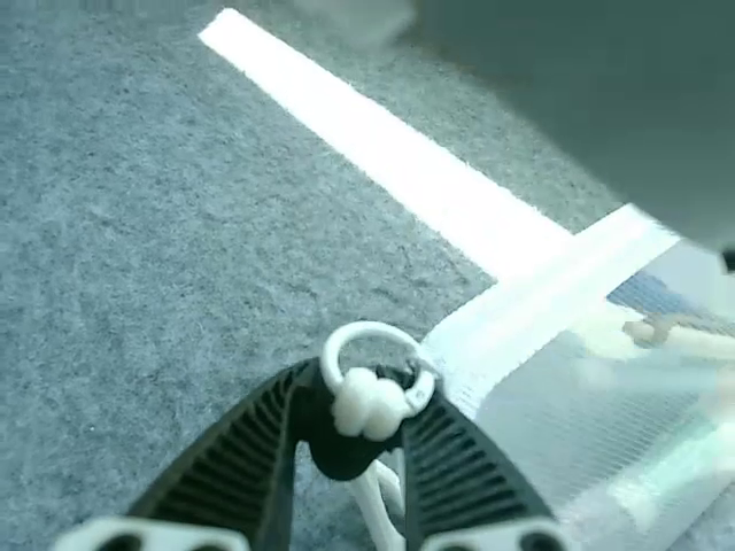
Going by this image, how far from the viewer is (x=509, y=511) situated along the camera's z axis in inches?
3.15

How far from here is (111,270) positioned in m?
0.252

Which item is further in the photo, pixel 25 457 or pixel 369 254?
pixel 369 254

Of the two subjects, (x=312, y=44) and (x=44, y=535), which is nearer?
(x=44, y=535)

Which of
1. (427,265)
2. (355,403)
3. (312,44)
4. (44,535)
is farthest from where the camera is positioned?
(312,44)

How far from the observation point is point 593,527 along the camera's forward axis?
188 millimetres

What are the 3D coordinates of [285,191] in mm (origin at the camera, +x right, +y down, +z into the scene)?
(-56, -50, 302)

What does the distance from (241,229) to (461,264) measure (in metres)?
0.120

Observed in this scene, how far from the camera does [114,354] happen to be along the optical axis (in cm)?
22.4

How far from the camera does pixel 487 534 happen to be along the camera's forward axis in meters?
0.075

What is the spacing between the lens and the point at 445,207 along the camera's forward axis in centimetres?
31.0

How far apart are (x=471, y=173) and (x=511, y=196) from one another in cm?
3.0

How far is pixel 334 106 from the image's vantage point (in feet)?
1.193

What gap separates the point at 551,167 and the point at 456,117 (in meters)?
0.077

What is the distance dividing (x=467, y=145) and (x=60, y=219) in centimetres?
24.7

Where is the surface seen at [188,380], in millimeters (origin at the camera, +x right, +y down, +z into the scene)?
(-81, 44, 220)

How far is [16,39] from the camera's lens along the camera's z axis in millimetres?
372

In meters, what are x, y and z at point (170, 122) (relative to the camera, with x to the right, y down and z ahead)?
(-0.134, -0.098, 0.331)

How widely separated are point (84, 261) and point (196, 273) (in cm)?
5.4

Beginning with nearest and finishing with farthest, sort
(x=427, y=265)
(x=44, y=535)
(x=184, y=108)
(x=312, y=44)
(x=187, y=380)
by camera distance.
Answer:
1. (x=44, y=535)
2. (x=187, y=380)
3. (x=427, y=265)
4. (x=184, y=108)
5. (x=312, y=44)

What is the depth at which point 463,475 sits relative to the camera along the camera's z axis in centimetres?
8.8

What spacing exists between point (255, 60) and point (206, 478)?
1.203 ft
